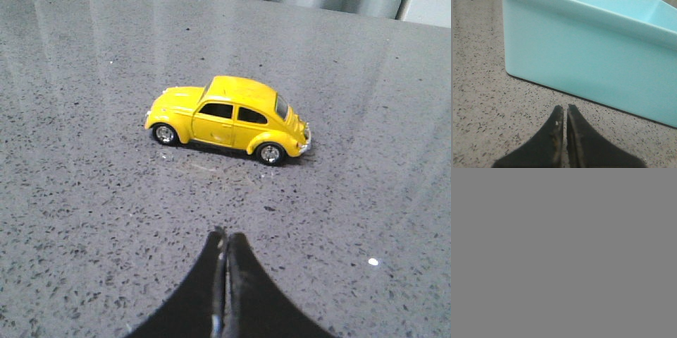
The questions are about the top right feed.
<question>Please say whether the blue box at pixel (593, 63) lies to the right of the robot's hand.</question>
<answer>yes</answer>
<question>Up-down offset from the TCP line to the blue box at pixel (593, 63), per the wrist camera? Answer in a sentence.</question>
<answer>In the gripper frame, the vertical correction needed to align with the blue box at pixel (593, 63) is 26 mm up.</answer>
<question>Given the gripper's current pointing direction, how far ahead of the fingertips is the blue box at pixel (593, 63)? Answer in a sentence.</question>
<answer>The along-axis distance from the fingertips to the blue box at pixel (593, 63) works out to 64 mm.</answer>
